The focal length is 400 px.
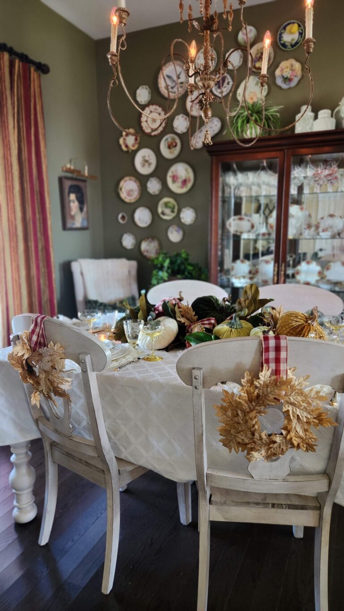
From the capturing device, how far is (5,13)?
2582 mm

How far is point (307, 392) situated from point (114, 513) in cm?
77

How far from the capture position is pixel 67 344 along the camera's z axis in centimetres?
104

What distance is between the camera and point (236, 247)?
3102 mm

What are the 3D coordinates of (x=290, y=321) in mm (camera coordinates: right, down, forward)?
(354, 47, 1179)

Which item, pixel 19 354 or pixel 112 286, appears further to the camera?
pixel 112 286

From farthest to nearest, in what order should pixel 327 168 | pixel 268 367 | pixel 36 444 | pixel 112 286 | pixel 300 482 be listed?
pixel 112 286, pixel 327 168, pixel 36 444, pixel 300 482, pixel 268 367

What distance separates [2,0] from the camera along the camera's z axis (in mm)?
2555

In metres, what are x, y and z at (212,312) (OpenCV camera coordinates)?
(0.15, 0.03, 1.44)

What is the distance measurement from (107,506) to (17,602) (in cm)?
43

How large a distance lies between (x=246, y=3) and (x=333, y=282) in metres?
2.17

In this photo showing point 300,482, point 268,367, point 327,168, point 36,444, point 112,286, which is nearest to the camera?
point 268,367

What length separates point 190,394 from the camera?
1.08 metres

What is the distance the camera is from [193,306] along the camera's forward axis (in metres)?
1.48

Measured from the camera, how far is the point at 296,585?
1.30 m

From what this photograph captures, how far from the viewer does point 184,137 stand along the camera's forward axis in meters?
3.37

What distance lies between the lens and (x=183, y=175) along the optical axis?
341 centimetres

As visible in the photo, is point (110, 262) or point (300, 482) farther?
point (110, 262)

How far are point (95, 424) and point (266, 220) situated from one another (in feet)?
7.50

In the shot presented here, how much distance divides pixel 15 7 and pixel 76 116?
86 centimetres

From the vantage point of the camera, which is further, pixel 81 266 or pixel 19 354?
pixel 81 266

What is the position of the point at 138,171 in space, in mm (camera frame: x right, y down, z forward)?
(-308, -1217, 3604)

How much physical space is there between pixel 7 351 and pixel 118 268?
2099 millimetres
